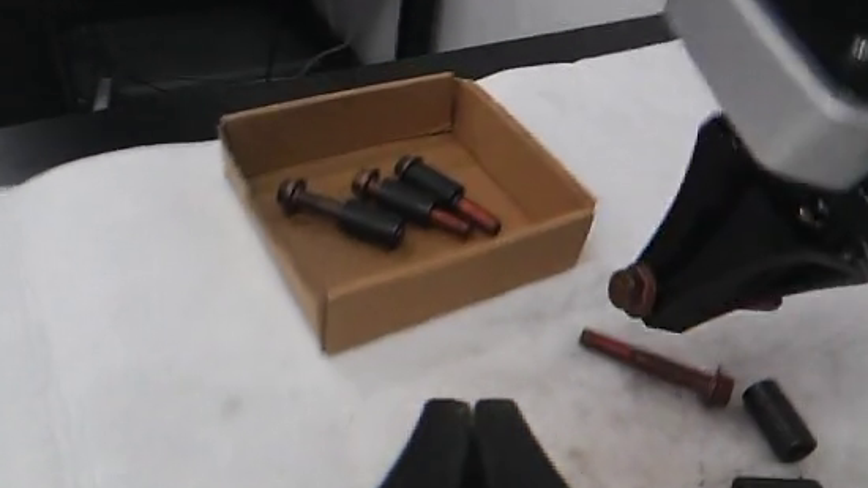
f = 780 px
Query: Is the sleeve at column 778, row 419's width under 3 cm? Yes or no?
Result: Yes
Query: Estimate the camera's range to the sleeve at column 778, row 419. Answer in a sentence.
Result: Seen from the camera, the sleeve at column 778, row 419 lies at a depth of 35.0 cm.
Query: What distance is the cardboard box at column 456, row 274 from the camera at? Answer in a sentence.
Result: The depth of the cardboard box at column 456, row 274 is 37.5 cm.
